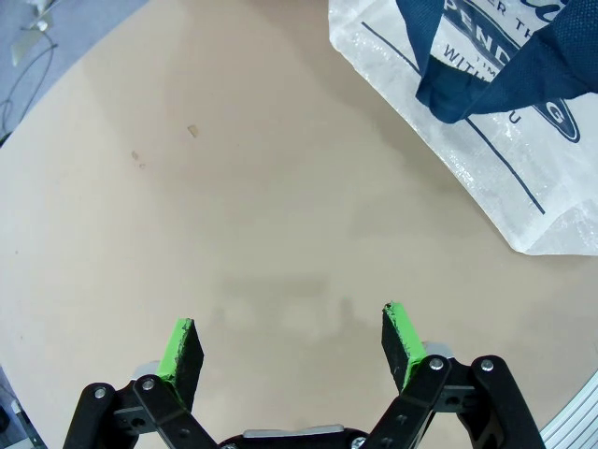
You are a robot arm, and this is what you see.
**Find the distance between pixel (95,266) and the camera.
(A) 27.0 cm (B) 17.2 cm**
(A)

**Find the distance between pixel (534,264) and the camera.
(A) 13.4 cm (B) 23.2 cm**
(B)

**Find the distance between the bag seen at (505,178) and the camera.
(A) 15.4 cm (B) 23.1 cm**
(B)

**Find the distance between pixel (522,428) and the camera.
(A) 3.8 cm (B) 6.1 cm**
(B)

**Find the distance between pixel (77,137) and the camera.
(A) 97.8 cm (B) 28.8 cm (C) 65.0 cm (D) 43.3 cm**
(B)

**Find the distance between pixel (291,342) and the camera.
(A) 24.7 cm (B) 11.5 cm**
(A)

